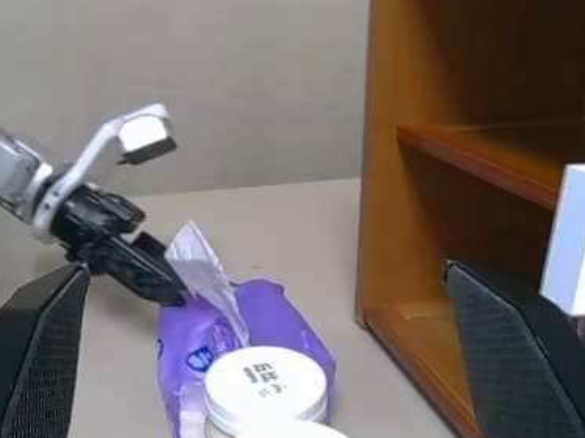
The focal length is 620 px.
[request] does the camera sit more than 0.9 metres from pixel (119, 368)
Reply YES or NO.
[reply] NO
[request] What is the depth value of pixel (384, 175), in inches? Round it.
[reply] 17 inches
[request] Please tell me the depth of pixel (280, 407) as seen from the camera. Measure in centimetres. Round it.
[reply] 26 centimetres
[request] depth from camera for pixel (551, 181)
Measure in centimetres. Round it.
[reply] 30 centimetres
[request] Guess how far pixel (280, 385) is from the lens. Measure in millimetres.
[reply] 269 millimetres
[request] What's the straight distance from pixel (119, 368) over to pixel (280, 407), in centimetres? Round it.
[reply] 21 centimetres
